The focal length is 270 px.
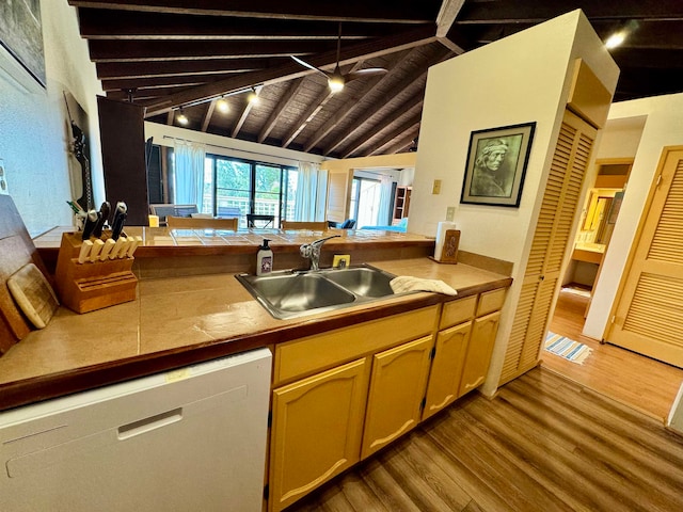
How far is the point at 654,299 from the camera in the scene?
2.47m

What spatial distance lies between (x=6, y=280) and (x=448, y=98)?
233cm

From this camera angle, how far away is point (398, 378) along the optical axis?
125cm

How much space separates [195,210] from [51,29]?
3.63m

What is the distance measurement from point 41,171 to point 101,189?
169cm

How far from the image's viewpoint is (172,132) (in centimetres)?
521

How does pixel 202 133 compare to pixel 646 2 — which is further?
pixel 202 133

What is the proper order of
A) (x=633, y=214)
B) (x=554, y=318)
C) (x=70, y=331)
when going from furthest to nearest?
(x=554, y=318) → (x=633, y=214) → (x=70, y=331)

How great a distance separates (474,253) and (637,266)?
1996 millimetres

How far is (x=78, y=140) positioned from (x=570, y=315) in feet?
16.8

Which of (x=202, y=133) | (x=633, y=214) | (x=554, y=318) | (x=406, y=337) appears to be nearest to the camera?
(x=406, y=337)

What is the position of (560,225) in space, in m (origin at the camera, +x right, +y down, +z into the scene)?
(1.49, -0.21, 1.82)

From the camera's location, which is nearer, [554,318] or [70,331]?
[70,331]

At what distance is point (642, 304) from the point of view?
254 centimetres

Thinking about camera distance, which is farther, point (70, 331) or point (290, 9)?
point (290, 9)

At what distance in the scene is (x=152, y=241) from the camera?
1.17m

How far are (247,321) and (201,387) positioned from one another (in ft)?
0.71

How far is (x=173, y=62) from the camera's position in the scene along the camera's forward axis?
2.70 metres

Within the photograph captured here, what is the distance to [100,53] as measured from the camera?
86.5 inches

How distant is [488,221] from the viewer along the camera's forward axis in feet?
5.75

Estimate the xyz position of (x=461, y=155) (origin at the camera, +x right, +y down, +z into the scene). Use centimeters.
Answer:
(83, -70, 185)

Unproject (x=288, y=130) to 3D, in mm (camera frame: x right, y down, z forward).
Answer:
(-1199, -2845, 6062)

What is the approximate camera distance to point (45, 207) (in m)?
1.21
